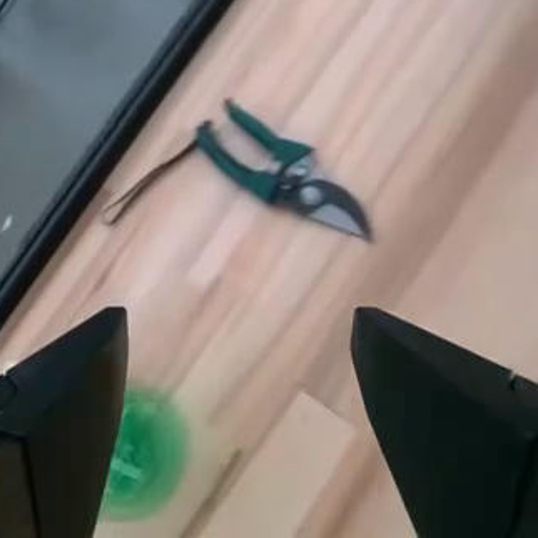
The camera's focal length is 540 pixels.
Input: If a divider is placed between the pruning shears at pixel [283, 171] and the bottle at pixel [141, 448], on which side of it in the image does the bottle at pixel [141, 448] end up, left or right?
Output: Left
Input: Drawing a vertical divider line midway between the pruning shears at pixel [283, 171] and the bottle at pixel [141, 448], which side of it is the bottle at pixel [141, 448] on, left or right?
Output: Left
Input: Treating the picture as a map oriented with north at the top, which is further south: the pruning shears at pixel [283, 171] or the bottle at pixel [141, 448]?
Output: The bottle
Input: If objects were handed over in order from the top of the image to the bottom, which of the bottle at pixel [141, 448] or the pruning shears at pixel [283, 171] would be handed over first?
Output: The pruning shears
